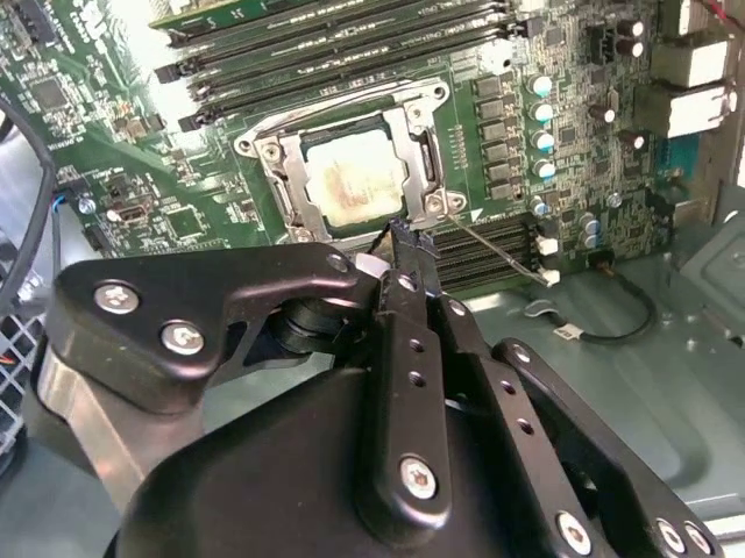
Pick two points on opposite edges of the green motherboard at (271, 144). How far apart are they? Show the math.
Actual size ≈ 29.3 cm
Opposite edges: (49, 144), (655, 144)
Size in the image = 655 − 49 = 606 px
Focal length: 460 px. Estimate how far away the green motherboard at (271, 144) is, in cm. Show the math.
Depth = focal length × actual size / size in the image = 460 × 29.3 / 606 = 22.2 cm
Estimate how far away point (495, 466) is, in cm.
7.8
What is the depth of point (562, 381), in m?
0.11
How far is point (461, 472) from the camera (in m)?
0.08
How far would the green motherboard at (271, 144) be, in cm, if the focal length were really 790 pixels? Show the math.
Depth = focal length × actual size / size in the image = 790 × 29.3 / 606 = 38.2 cm
